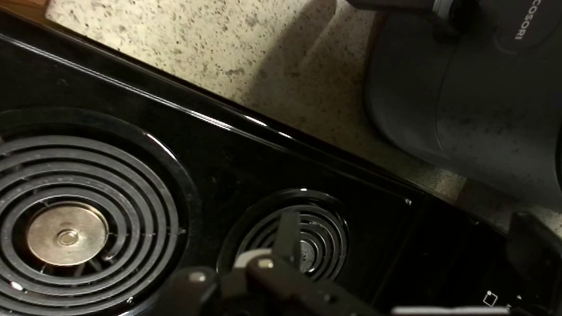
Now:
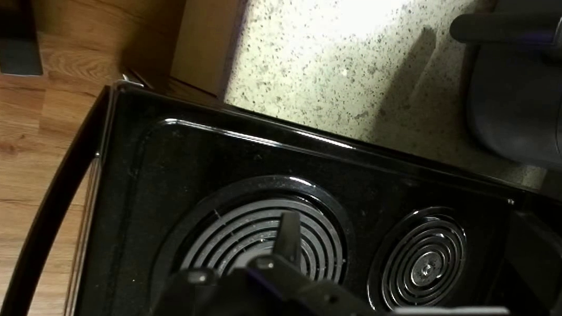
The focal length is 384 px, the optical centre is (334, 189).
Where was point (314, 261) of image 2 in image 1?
[138, 223]
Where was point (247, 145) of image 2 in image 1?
[46, 64]
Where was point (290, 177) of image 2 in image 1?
[109, 117]
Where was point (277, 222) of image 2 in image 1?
[82, 167]
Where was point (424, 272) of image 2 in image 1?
hidden
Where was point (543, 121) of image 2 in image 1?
[426, 105]
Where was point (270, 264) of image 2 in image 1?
on the gripper
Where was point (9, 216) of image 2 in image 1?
out of view
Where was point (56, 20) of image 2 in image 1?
out of view
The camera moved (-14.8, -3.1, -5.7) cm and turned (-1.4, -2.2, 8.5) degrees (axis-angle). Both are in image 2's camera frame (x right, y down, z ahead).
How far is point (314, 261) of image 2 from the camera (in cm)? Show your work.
Same point in image 1: (138, 223)
Lens distortion: small
With the camera's turn undone = (138, 223) rotated by (1.4, 2.2, -8.5) degrees = (163, 240)
Disparity in x = 163 - 314 = -151 px
Pixels from centre = 163 - 334 = -171 px
Depth = (focal length * move right - pixels from centre * move ahead) / disparity = (384 * (-14.8) - (-171) * (-5.7)) / (-151) = (-5683.2 - 974.7) / (-151) = -6657.9 / (-151) = 44.1 cm
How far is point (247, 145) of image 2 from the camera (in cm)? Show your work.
Same point in image 1: (46, 64)
Lens distortion: small
With the camera's turn undone = (46, 64) rotated by (1.4, 2.2, -8.5) degrees = (51, 99)
Disparity in x = 51 - 247 = -196 px
Pixels from centre = 51 - 334 = -283 px
Depth = (focal length * move right - pixels from centre * move ahead) / disparity = (384 * (-14.8) - (-283) * (-5.7)) / (-196) = (-5683.2 - 1613.1) / (-196) = -7296.3 / (-196) = 37.2 cm
